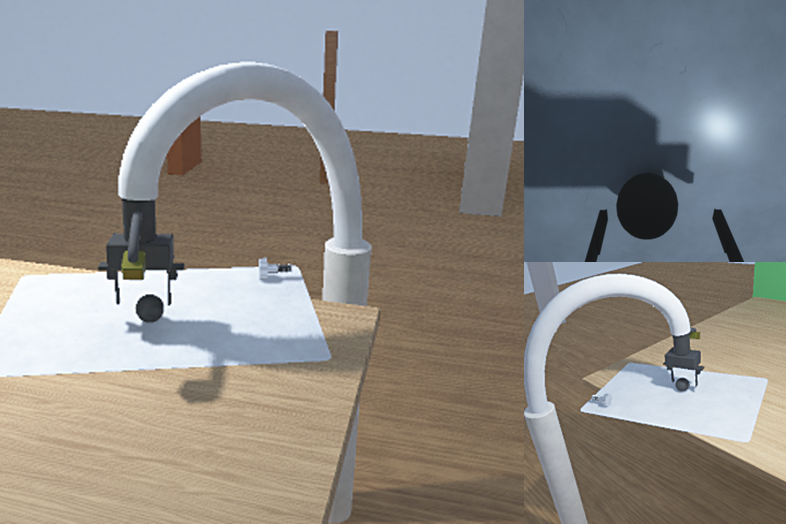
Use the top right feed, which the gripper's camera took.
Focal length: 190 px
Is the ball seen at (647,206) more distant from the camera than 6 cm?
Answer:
yes
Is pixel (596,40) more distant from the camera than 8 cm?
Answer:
yes
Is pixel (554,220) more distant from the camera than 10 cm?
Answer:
yes
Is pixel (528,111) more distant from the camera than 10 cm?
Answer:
yes
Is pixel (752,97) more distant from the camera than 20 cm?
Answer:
no
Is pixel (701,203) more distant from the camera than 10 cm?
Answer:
yes
